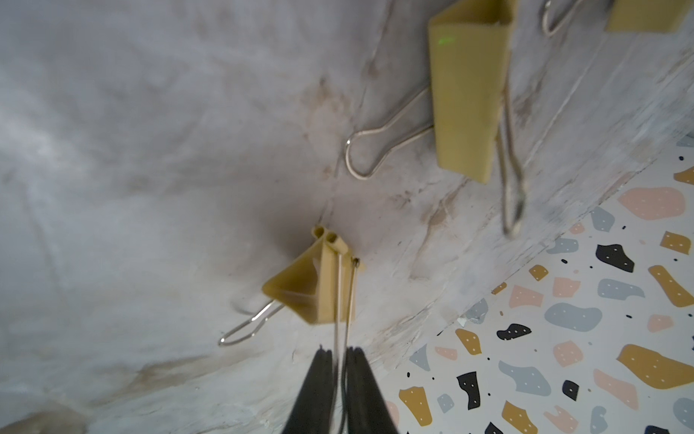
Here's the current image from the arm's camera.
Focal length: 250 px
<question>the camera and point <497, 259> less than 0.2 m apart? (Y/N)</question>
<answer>N.</answer>
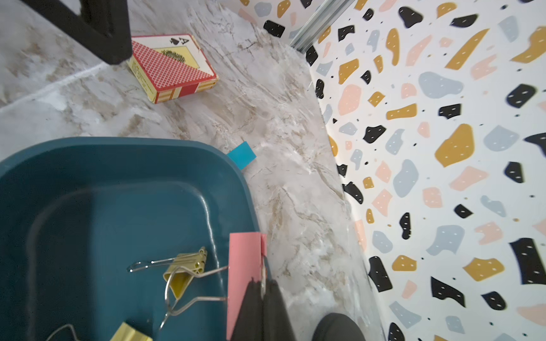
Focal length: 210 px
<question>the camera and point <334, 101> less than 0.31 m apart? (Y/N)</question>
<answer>N.</answer>
